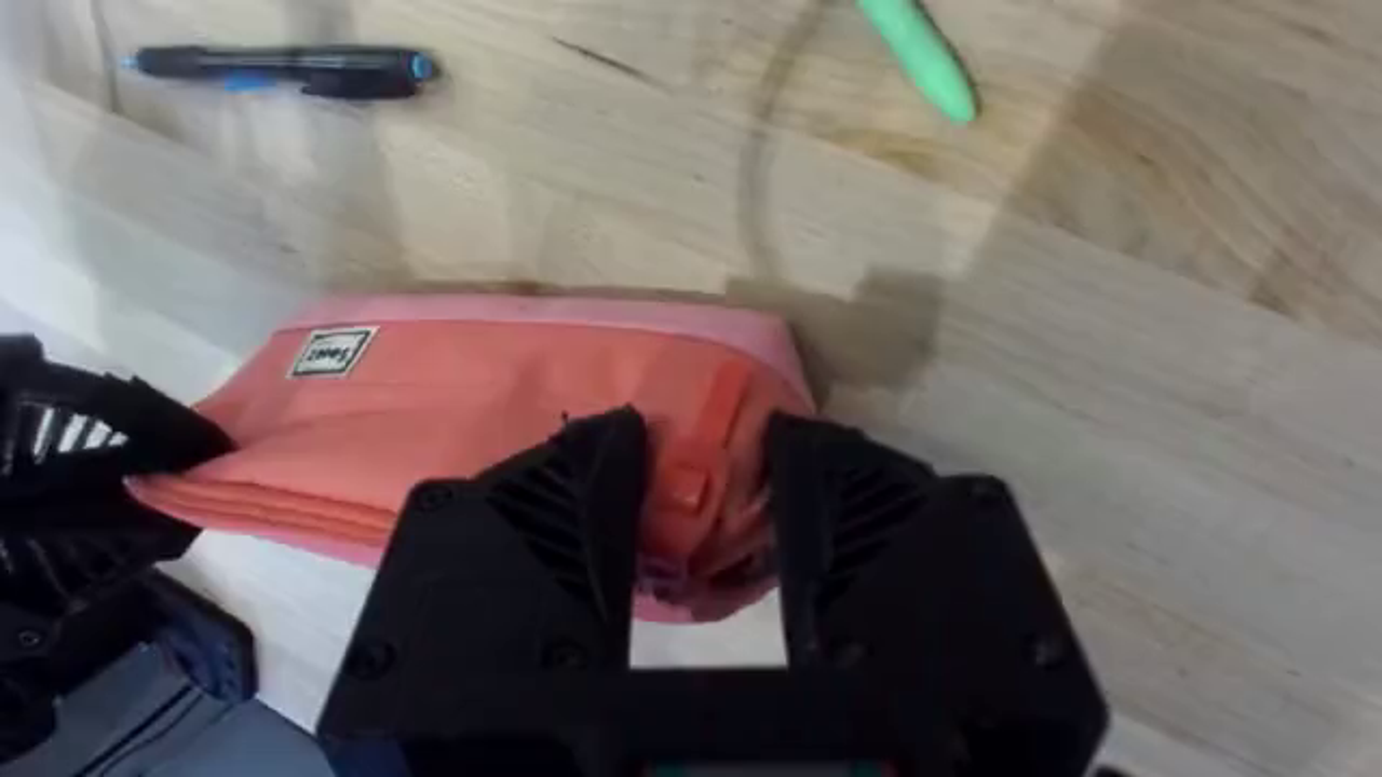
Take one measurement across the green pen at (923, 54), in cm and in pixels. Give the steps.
Physical size ≈ 1.2 cm
Opposite edges: (903, 69), (947, 38)
Size in pixels = sqrt((947 - 903)^2 + (69 - 38)^2) = 54 px
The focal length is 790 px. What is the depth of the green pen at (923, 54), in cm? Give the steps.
Distance from the camera = focal length * physical size / size in pixels = 790 * 1.2 / 54 = 17.6 cm
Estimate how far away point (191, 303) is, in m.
0.36
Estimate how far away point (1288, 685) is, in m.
0.23
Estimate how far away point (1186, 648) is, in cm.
23.8
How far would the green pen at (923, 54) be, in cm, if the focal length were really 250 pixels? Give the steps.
Distance from the camera = focal length * physical size / size in pixels = 250 * 1.2 / 54 = 5.6 cm
